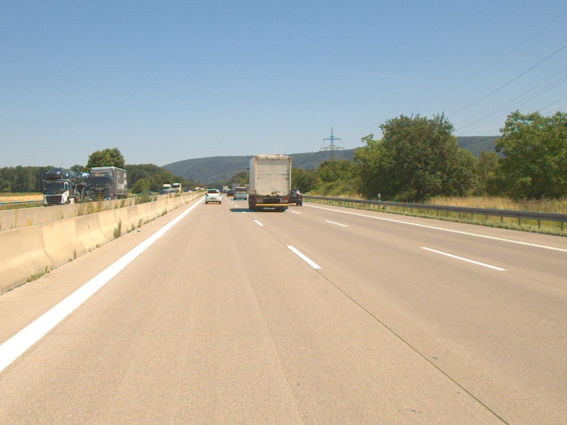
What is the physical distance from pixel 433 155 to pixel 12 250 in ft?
225

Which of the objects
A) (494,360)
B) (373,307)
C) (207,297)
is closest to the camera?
(494,360)

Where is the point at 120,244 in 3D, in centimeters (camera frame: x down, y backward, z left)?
(86, -2057, 452)

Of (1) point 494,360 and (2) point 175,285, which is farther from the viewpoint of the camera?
(2) point 175,285

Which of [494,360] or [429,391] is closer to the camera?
[429,391]

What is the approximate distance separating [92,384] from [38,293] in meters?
5.39

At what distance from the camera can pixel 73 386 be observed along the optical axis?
5764 millimetres

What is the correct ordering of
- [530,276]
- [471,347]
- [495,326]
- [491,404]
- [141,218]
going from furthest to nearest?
1. [141,218]
2. [530,276]
3. [495,326]
4. [471,347]
5. [491,404]

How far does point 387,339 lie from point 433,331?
32.4 inches

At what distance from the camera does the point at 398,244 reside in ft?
71.5

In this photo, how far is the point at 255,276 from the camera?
1340cm

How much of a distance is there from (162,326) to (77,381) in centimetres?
248

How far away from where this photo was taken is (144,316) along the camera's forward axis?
902 centimetres

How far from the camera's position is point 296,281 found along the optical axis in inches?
504

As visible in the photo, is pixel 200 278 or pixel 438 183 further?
pixel 438 183

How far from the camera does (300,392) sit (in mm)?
5755

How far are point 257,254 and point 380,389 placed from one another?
11961mm

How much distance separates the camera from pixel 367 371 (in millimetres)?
6469

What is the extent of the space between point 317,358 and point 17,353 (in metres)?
2.78

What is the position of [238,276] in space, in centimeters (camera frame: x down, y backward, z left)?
(109, -1333, 79)

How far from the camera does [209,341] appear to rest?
25.3 feet

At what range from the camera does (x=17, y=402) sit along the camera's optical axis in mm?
5317

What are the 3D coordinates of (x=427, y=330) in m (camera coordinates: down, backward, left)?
(1.25, -8.48, -1.58)
